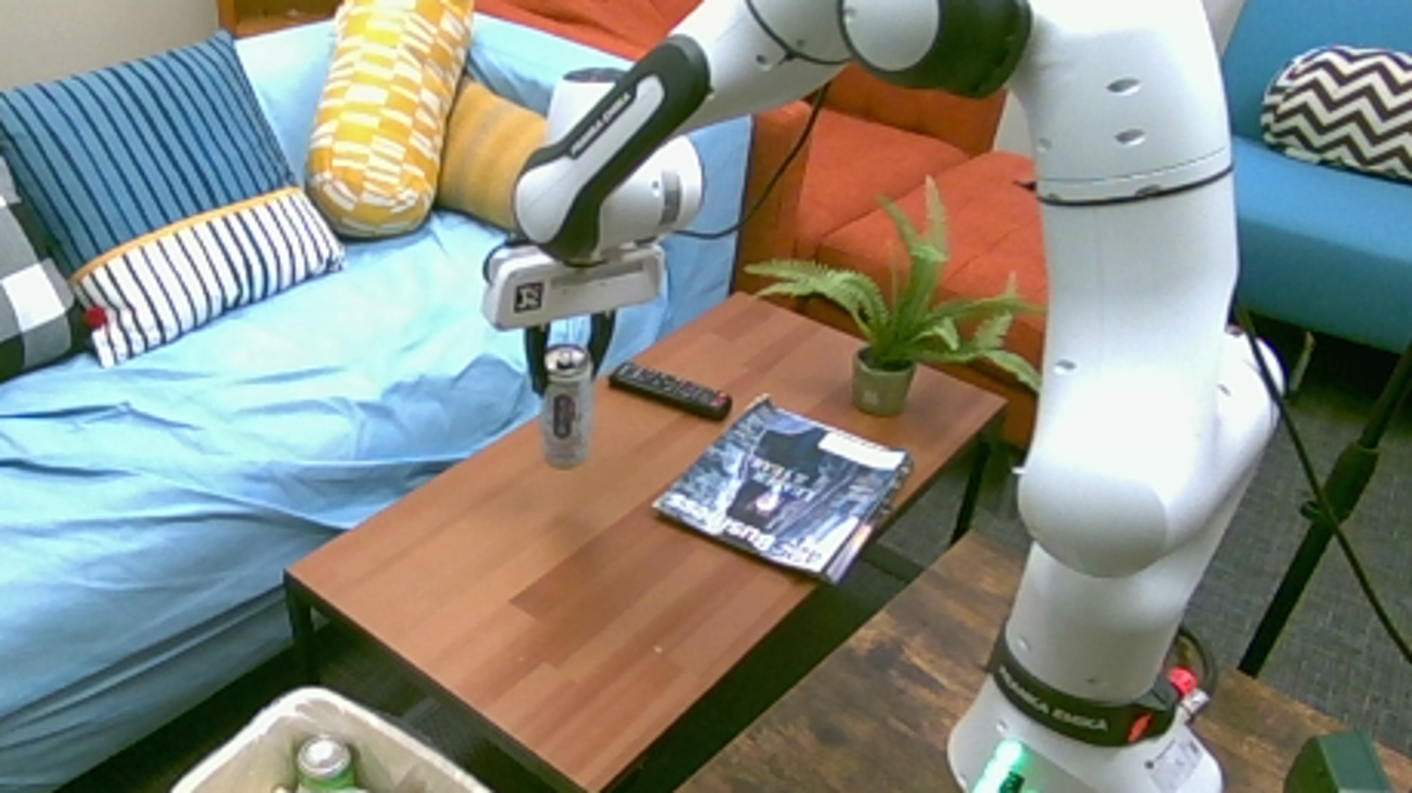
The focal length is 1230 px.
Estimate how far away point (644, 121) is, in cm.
94.8
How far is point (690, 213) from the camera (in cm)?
110.8
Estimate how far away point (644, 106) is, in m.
0.945
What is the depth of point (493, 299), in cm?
121.3
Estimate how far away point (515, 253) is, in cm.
120.3
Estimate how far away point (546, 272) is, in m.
1.214
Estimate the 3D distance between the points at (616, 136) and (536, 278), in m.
0.262
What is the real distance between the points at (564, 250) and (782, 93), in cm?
23.3
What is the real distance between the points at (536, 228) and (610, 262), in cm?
20.3
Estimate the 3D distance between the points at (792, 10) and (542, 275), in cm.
42.2
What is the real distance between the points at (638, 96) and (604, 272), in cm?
32.1
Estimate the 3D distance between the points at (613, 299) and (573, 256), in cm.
22.1
